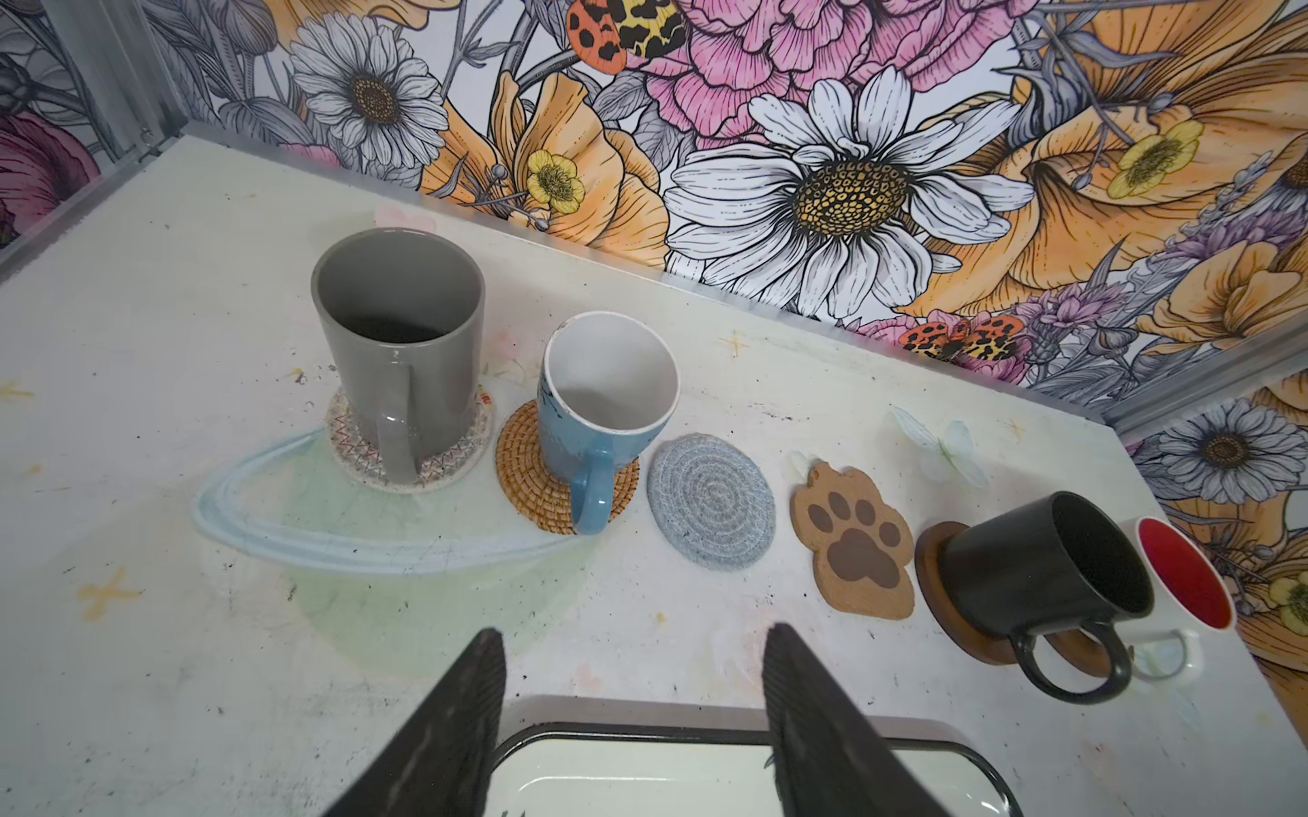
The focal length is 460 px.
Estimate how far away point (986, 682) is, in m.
0.36
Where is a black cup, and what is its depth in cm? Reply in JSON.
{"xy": [1042, 571], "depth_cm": 32.0}
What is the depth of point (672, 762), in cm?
26.0
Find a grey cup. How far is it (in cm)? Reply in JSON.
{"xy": [397, 287], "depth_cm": 27.2}
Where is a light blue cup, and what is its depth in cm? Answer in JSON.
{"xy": [597, 372], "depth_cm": 31.4}
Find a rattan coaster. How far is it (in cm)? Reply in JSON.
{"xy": [538, 495], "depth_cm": 32.4}
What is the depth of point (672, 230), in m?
0.49
